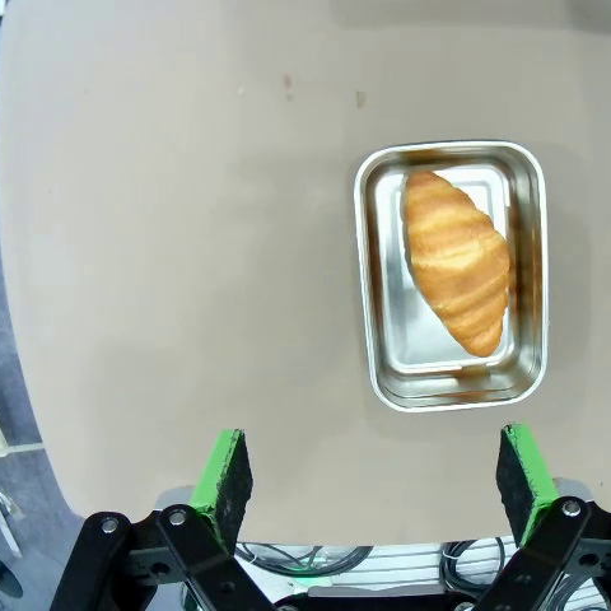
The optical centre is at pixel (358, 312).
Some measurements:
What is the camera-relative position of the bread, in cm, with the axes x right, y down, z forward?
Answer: 6.6, -4.1, 30.6
